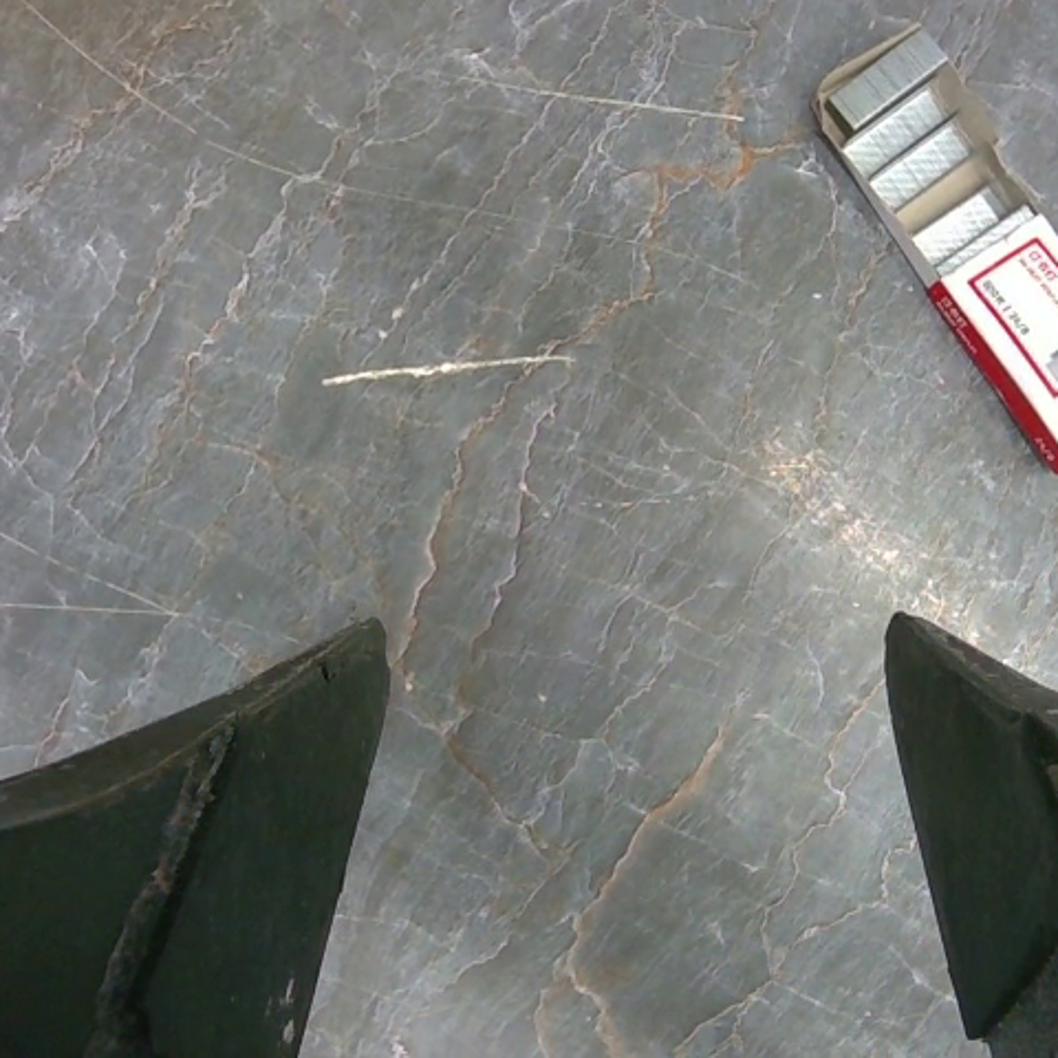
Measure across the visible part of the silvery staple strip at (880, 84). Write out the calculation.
True size ≈ 3.7 cm
Edge pixels: (838, 117), (936, 42)
Apparent size = √((936 - 838)² + (117 - 42)²) = 123 px
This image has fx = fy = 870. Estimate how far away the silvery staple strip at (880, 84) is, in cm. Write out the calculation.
Depth = focal length · true size / apparent size = 870 · 3.7 / 123 = 26.2 cm
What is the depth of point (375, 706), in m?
0.144
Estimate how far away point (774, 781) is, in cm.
25.2
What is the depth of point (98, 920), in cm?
7.1
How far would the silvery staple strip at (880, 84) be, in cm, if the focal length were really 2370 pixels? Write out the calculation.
Depth = focal length · true size / apparent size = 2370 · 3.7 / 123 = 71.3 cm
